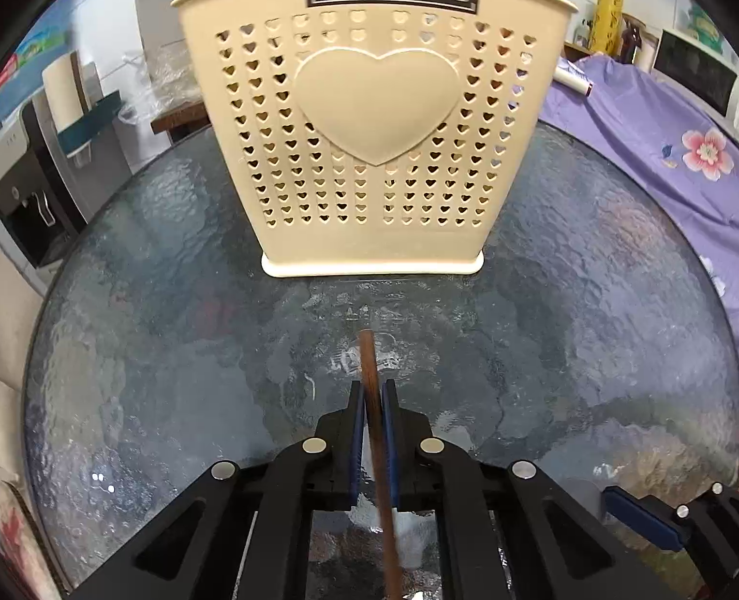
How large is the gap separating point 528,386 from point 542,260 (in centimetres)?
9.6

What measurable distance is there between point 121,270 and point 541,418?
1.020ft

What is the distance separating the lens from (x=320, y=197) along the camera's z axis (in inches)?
5.08

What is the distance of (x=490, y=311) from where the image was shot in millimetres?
158

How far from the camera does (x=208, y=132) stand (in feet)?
1.084

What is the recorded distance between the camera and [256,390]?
132 millimetres

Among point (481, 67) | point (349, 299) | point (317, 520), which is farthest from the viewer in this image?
point (349, 299)

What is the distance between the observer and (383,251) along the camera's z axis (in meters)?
0.158

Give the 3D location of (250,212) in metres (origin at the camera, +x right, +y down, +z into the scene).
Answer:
(-0.058, -0.043, 0.132)

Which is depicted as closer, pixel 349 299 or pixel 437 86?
pixel 437 86

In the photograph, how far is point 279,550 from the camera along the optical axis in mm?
42

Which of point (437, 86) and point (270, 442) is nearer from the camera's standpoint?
point (437, 86)

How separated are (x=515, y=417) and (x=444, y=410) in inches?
1.43

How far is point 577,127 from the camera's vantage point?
468mm

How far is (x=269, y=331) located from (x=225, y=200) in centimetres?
14.2

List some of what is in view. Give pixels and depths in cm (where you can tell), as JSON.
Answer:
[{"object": "brown chopstick", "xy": [368, 369]}, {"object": "cream heart-pattern utensil basket", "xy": [376, 147], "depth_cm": 10.5}, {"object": "glass tabletop", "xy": [148, 326]}]

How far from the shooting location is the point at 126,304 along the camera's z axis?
162 millimetres

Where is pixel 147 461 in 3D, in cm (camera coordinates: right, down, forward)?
(-11.7, 8.3, 10.5)
